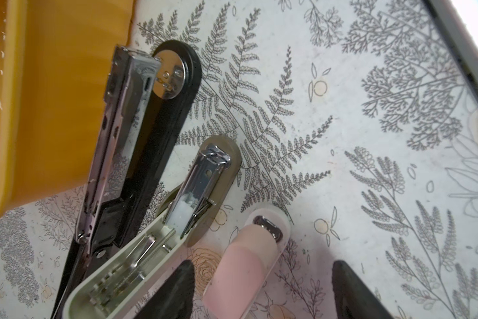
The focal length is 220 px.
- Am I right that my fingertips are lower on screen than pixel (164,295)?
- No.
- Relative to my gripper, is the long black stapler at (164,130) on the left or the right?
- Left.
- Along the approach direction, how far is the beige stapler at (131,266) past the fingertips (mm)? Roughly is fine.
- 20 mm.
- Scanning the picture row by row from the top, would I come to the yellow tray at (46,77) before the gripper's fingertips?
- Yes.
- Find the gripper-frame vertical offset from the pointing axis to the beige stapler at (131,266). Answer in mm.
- Down: 23 mm.
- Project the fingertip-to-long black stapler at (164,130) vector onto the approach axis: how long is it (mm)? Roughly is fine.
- 75 mm.
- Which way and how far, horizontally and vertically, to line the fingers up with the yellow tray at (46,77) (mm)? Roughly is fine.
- Left: 111 mm; up: 67 mm.
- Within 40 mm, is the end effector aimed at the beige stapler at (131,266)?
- No.
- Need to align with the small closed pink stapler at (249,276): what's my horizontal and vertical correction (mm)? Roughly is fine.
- Left: 7 mm; down: 8 mm.
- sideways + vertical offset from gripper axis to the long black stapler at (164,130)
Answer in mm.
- Left: 66 mm; up: 30 mm.
